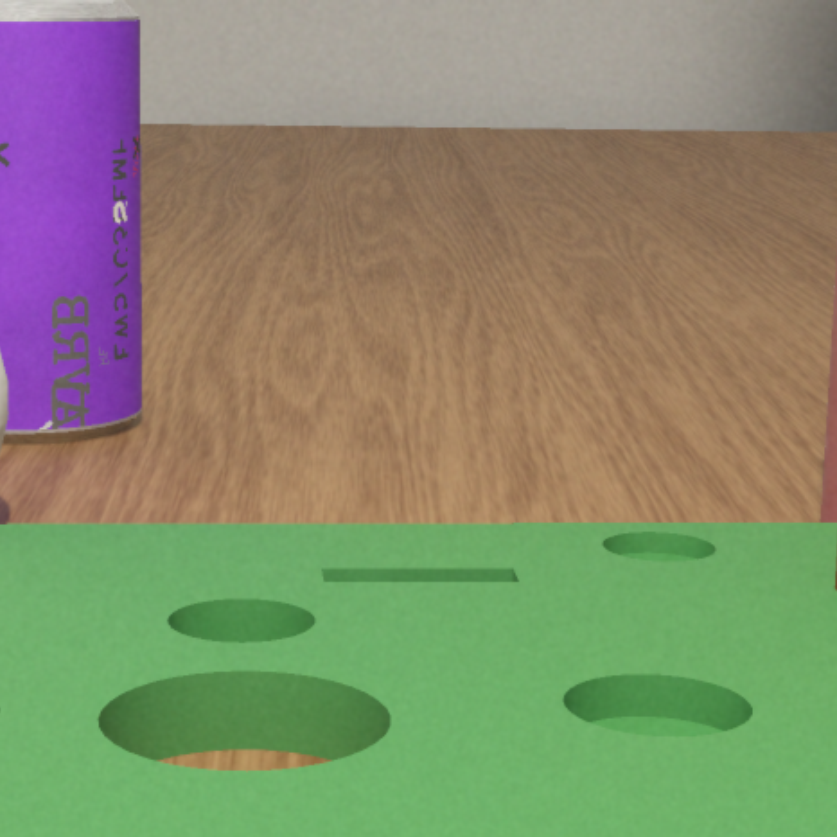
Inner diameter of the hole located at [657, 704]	31 mm
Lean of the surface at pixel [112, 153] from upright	0 deg
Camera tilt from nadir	78 deg
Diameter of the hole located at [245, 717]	47 mm
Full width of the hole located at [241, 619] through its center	27 mm
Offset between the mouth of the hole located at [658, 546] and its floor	5 mm
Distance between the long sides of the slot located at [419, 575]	10 mm
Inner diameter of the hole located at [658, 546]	24 mm
